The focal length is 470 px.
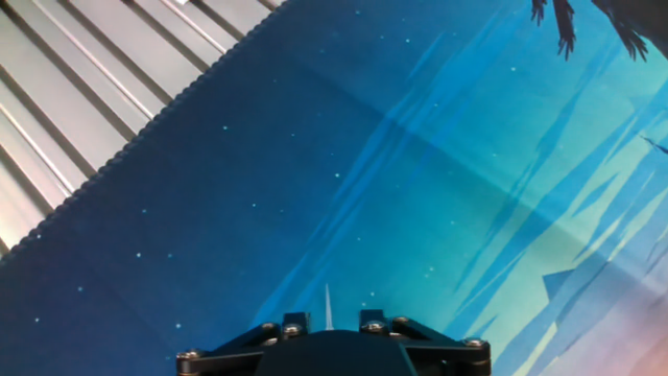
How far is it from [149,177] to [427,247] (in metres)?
0.207

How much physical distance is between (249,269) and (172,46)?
20.5 cm

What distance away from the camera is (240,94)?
0.371m

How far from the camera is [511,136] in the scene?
34.2 centimetres

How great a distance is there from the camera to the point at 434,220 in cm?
32.2

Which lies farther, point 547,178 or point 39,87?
point 39,87

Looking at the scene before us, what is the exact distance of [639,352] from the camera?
0.283 metres

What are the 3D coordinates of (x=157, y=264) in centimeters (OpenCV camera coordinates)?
(-12.4, 4.8, 32.4)

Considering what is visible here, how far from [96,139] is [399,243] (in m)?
0.244

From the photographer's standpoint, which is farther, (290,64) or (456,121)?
(290,64)

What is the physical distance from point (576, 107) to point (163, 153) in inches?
12.15

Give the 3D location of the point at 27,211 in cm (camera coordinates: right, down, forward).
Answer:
(-22.7, 1.2, 34.6)

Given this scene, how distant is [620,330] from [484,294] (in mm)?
82

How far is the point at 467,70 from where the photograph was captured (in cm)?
36.5

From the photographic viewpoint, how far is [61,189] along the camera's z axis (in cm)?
35.1

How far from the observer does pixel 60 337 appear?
310 millimetres

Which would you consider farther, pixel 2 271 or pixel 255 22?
pixel 255 22

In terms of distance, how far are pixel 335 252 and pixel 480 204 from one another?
10.5cm

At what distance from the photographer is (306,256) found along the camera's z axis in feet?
1.046

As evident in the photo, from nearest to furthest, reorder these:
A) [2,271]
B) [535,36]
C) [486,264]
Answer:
[486,264], [2,271], [535,36]

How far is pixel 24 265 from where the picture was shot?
0.330 metres

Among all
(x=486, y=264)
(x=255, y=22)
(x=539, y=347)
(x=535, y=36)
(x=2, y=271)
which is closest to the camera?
(x=539, y=347)

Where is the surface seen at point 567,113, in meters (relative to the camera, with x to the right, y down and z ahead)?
(0.167, -0.060, 0.346)
